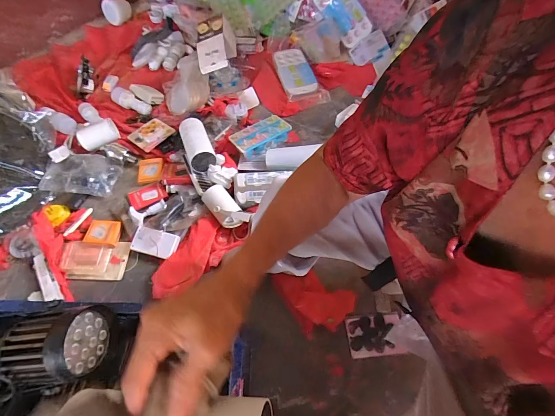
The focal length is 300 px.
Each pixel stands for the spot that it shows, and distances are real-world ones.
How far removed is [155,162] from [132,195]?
0.437ft

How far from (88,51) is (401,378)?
162.9 centimetres

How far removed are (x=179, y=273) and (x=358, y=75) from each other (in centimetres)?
99.0

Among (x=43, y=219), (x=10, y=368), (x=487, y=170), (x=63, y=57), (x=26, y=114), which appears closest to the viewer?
(x=487, y=170)

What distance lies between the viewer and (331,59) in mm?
1243

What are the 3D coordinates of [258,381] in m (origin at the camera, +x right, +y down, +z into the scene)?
(-0.044, 0.402, 0.699)

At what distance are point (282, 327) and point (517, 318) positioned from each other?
1.991ft

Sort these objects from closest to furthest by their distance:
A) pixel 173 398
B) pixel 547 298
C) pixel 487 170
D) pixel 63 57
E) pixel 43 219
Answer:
pixel 547 298, pixel 487 170, pixel 173 398, pixel 43 219, pixel 63 57

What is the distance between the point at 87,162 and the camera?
93.1 cm

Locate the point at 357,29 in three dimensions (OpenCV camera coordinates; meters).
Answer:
(0.330, -0.741, 1.245)

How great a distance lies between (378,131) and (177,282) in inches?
26.74

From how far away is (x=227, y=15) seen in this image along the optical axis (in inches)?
49.75

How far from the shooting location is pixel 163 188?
905 millimetres

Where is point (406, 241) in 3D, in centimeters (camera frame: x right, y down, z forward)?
(13.6, 3.6, 31.8)

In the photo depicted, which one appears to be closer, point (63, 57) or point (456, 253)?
point (456, 253)

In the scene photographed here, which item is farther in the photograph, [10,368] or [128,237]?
[128,237]

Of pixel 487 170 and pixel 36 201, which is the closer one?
pixel 487 170

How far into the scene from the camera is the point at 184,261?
2.613 ft

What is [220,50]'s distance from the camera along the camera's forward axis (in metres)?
1.081

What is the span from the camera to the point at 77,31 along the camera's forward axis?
1.227 metres

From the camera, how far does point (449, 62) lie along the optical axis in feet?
0.729

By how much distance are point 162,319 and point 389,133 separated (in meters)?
0.242

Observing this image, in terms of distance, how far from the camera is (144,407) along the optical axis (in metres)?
0.211
